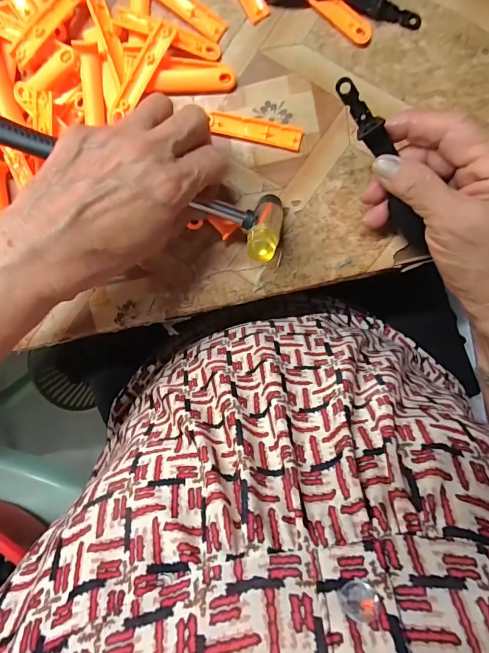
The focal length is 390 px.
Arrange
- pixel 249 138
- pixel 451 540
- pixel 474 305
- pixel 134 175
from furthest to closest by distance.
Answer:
1. pixel 249 138
2. pixel 474 305
3. pixel 134 175
4. pixel 451 540

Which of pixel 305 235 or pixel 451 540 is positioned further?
pixel 305 235

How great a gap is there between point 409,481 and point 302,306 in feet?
0.746

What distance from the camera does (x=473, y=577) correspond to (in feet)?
0.527

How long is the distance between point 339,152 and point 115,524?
0.880 feet

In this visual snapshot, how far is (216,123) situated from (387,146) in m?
0.118

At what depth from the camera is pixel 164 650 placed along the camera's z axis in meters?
0.149

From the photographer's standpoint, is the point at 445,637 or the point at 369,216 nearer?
the point at 445,637

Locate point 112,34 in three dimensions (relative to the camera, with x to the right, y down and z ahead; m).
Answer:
(-0.094, -0.209, 0.262)

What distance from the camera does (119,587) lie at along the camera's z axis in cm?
17.0

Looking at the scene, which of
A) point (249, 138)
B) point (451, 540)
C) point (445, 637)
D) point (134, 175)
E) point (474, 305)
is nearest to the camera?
point (445, 637)

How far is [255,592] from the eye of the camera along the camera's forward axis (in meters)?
0.160

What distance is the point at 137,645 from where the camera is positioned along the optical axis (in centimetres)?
15.3

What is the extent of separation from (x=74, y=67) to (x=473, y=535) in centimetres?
35.4

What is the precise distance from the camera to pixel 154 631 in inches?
6.14

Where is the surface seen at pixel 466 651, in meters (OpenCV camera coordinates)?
(0.073, 0.106, 0.143)

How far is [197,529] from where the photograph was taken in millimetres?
188

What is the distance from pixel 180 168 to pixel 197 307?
11.4cm

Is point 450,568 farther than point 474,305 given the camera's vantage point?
No

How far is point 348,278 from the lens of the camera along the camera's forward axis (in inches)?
11.63

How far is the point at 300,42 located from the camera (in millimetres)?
266

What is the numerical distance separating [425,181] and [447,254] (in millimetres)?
43

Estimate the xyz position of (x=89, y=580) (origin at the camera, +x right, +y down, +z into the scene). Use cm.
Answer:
(-6.6, 10.7, 17.2)
